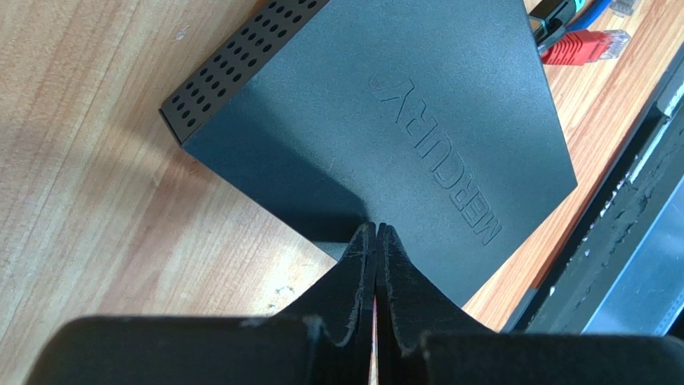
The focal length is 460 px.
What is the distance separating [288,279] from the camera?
0.589 ft

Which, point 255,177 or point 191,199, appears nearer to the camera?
point 255,177

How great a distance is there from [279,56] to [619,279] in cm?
43.2

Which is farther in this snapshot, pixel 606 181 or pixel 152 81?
pixel 606 181

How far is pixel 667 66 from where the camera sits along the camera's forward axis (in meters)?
0.292

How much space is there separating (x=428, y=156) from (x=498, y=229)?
0.064 meters

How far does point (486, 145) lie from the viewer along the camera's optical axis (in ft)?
0.527

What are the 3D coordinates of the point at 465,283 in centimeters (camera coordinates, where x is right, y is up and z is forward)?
(5.5, -4.0, 19.8)

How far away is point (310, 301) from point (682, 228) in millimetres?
558

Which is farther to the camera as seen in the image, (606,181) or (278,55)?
(606,181)

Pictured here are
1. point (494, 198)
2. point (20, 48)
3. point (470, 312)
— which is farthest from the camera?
point (470, 312)

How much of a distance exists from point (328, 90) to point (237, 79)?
22 millimetres

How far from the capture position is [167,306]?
15.4 cm

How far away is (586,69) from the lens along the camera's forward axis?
0.767ft

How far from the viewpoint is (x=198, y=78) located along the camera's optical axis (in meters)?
0.118

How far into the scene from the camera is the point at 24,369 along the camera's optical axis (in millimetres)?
137

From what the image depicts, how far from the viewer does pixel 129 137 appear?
123mm

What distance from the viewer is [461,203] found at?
169 millimetres

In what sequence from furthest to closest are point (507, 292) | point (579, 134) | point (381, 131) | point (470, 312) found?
point (507, 292) → point (470, 312) → point (579, 134) → point (381, 131)

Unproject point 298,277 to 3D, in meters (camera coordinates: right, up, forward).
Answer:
(-0.017, -0.033, 0.182)

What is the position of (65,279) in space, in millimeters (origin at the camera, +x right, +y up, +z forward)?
(-76, -24, 131)

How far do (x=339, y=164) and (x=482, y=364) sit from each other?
0.333ft

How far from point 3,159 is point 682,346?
13.0cm
